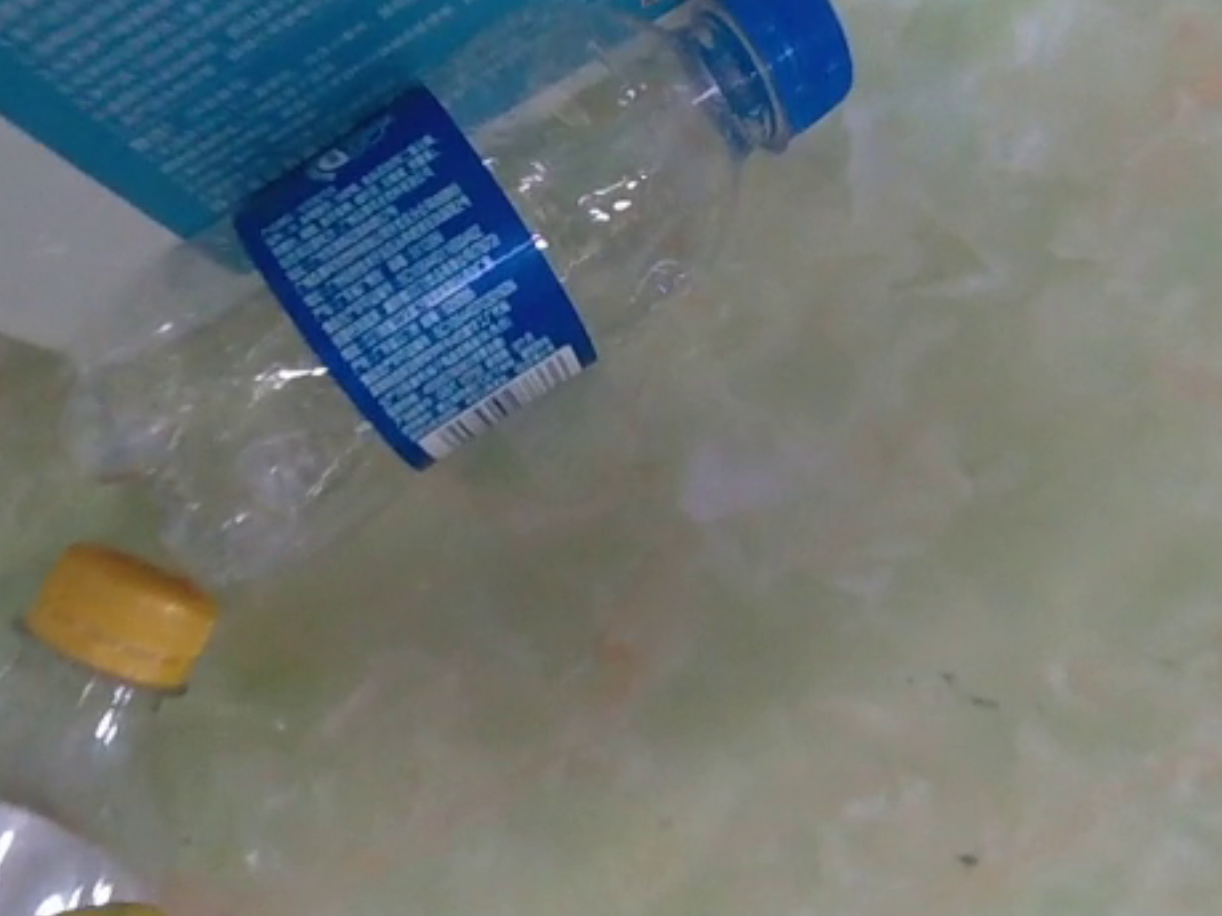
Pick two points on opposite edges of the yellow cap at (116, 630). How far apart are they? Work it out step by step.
True size ≈ 2.1 cm
Edges: (99, 671), (146, 561)
Size in the image = sqrt((146 - 99)^2 + (671 - 561)^2) = 120 px
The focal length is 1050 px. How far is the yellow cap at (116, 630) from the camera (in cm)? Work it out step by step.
Depth = focal length * true size / size in the image = 1050 * 2.1 / 120 = 18.4 cm
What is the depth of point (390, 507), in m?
0.227
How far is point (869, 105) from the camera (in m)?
0.223
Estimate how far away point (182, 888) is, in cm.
22.1
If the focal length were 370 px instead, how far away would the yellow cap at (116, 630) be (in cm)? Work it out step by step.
Depth = focal length * true size / size in the image = 370 * 2.1 / 120 = 6.5 cm
